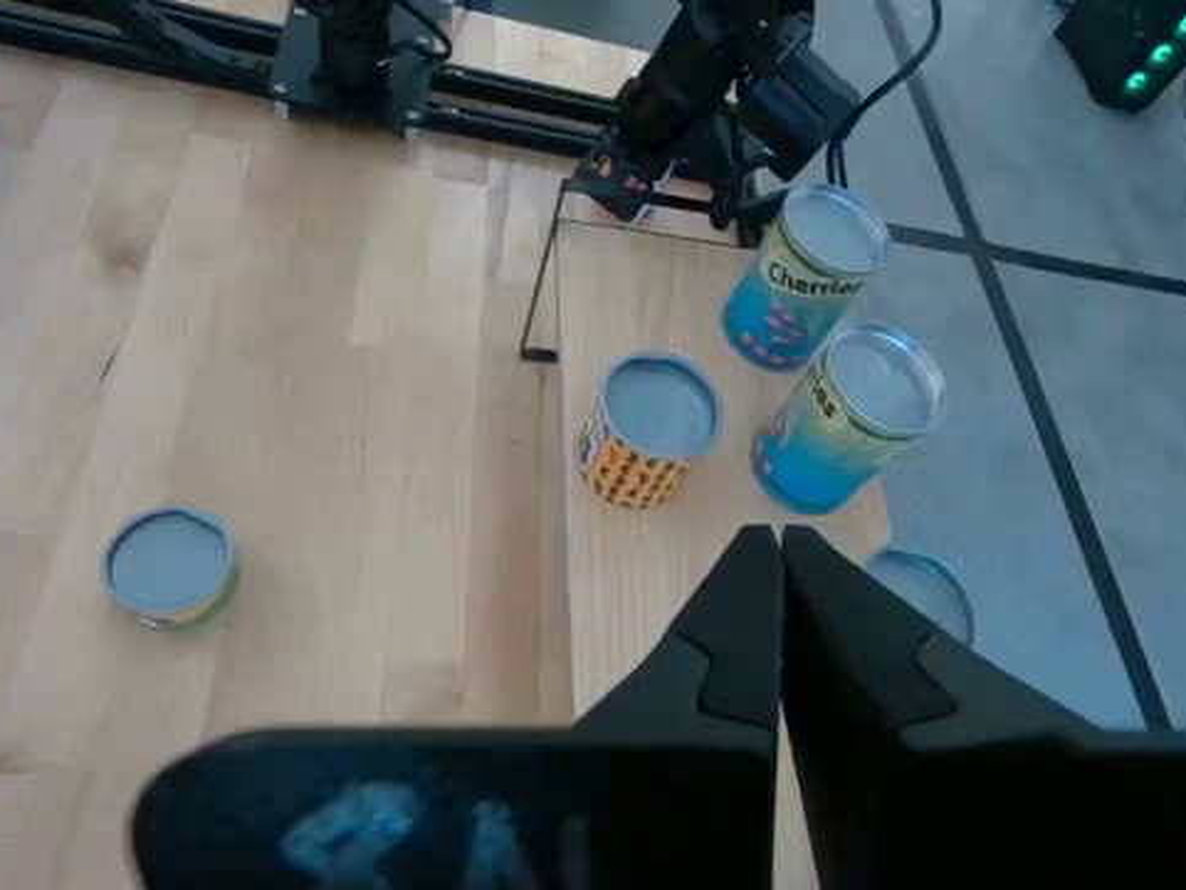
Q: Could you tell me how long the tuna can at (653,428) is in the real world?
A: 8.5 cm
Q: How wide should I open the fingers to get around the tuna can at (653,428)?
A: 5.8 cm
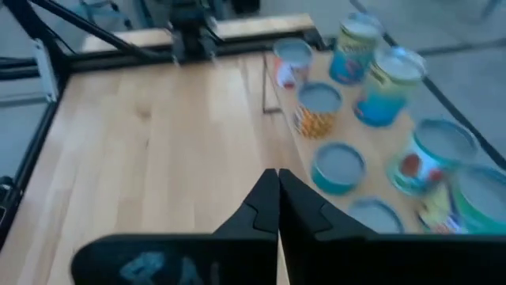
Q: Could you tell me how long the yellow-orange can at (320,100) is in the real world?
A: 8.3 cm
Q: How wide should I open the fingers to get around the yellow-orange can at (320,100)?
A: 5.1 cm
